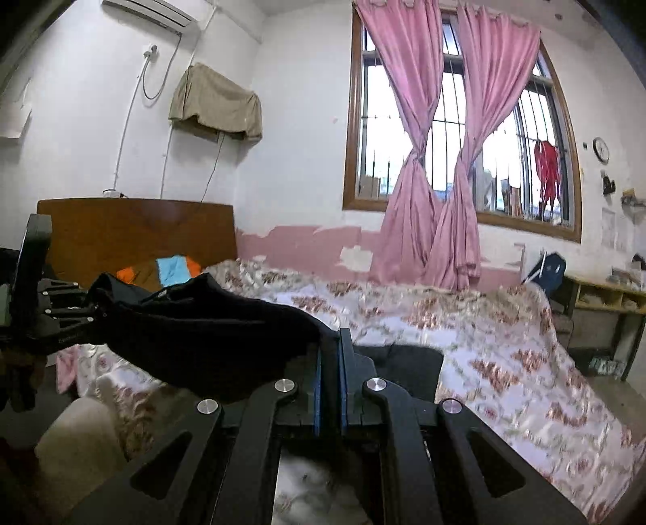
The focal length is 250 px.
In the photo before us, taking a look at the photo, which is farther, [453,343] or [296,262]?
[296,262]

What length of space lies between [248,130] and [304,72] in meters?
0.70

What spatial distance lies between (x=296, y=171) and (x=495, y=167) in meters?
1.43

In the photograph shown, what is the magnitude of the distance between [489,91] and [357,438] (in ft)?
6.40

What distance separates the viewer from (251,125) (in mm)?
1608

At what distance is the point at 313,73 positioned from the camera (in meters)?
1.50

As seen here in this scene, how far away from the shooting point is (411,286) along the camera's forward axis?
139.9 centimetres

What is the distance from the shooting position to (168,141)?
1143mm

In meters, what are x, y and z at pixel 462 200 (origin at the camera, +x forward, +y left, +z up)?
(1.304, -0.842, 0.441)

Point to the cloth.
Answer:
(404, 360)

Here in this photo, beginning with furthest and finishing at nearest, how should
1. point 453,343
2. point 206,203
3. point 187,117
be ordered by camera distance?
point 206,203 → point 187,117 → point 453,343

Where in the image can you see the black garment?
(210, 331)

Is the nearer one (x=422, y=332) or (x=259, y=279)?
(x=422, y=332)

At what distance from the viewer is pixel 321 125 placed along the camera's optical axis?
156.4cm

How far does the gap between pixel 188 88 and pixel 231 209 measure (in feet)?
3.29

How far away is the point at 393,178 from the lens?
5.019 feet

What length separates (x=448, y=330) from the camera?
709 millimetres

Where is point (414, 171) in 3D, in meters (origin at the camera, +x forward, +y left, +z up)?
(1.400, -0.561, 0.634)

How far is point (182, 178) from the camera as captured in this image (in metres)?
1.32
